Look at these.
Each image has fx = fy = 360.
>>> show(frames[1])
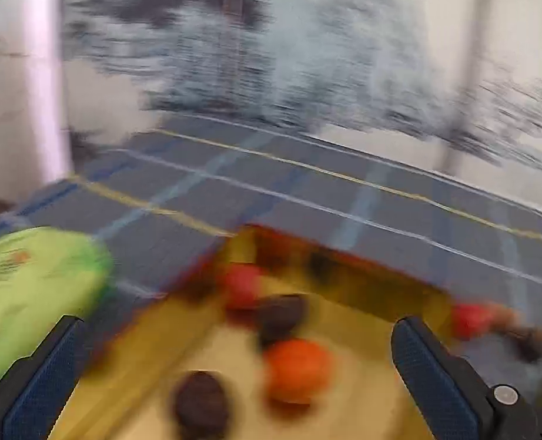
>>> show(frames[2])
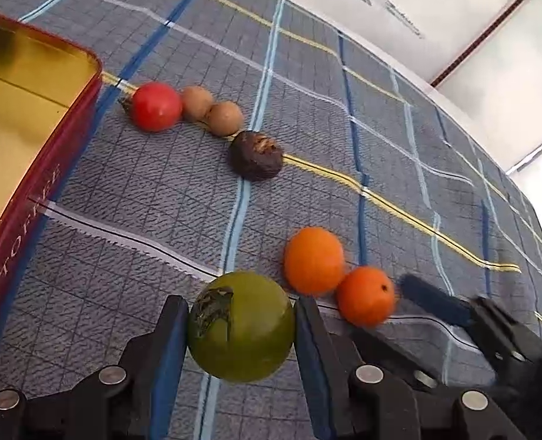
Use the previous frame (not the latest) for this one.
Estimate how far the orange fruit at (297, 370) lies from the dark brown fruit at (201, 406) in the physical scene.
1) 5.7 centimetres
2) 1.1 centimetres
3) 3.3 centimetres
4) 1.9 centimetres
1)
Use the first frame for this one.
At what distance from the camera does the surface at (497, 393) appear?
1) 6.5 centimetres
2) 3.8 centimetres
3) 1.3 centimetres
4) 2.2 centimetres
1)
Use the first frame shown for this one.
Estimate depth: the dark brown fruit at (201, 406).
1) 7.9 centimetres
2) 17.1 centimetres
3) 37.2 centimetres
2)
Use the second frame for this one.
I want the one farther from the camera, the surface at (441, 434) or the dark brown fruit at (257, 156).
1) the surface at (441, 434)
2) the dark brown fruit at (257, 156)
2)
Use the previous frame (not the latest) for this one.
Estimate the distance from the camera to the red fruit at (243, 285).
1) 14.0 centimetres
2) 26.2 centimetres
2)
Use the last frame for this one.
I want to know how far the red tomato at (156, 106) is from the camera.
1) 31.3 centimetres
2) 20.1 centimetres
2)
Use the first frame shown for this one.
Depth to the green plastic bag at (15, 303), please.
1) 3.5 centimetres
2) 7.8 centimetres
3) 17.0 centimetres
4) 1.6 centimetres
3)
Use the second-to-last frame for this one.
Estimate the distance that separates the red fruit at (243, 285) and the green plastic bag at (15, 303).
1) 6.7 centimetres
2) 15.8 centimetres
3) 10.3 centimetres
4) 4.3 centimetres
2)
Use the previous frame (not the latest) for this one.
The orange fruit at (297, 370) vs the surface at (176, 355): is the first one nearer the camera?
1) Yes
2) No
1)
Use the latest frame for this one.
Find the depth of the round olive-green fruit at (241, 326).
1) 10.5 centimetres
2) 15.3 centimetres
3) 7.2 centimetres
1)
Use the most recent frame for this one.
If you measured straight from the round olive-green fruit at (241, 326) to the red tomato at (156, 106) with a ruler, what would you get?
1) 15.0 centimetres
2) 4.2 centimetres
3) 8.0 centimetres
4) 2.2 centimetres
1)
